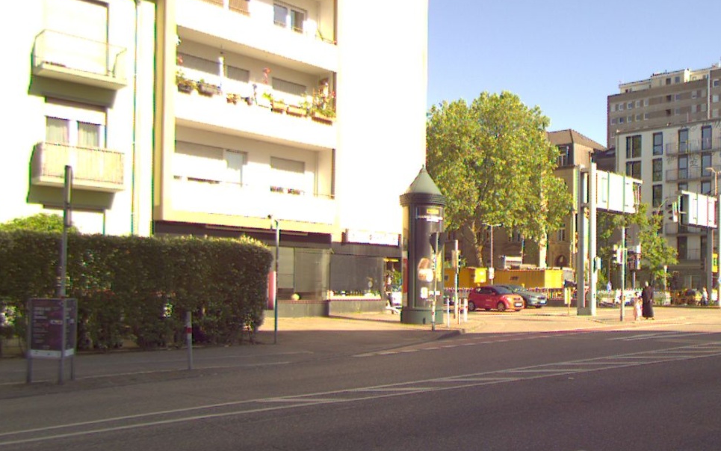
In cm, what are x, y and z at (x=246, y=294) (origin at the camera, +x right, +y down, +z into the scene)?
(-271, 163, 1847)

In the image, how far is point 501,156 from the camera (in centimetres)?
7065

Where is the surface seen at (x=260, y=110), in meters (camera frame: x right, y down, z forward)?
(-3.32, -3.76, 26.49)

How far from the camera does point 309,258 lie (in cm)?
2909

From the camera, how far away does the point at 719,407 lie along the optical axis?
24.8 ft

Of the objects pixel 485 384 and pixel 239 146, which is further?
pixel 239 146

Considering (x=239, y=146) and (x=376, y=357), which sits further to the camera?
(x=239, y=146)

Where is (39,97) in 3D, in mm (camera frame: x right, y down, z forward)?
(-8983, -3444, 22969)

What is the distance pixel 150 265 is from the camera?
1675cm

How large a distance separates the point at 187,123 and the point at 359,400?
19.2 m

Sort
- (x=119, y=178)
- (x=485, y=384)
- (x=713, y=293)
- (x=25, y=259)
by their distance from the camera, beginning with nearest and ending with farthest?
(x=485, y=384), (x=25, y=259), (x=119, y=178), (x=713, y=293)

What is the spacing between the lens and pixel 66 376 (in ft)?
39.5

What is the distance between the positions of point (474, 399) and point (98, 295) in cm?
1034

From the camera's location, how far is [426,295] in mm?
25566

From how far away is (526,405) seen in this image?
7935 mm

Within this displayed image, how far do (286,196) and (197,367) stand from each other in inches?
557

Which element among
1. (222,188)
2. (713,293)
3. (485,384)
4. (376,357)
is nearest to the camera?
(485,384)

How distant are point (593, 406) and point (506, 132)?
64.8 metres

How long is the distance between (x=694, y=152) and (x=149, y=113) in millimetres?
64445

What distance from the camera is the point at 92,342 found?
16734mm

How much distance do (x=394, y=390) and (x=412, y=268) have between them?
1681 cm

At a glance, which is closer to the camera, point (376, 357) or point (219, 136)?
point (376, 357)

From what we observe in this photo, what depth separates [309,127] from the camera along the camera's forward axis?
91.3ft
